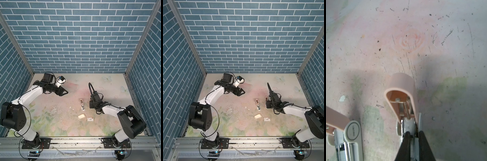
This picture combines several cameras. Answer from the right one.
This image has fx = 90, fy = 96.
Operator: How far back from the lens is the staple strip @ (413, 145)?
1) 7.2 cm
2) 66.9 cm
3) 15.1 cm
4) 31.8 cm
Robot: 1
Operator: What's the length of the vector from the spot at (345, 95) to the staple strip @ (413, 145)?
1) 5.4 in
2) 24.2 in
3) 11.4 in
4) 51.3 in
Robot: 1
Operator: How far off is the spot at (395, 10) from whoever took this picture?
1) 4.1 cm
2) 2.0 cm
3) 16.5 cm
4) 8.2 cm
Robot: 3
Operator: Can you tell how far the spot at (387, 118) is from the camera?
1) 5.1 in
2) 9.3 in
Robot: 1
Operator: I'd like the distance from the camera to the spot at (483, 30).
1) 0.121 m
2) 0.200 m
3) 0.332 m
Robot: 1
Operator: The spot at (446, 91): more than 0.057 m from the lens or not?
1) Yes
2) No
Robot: 1
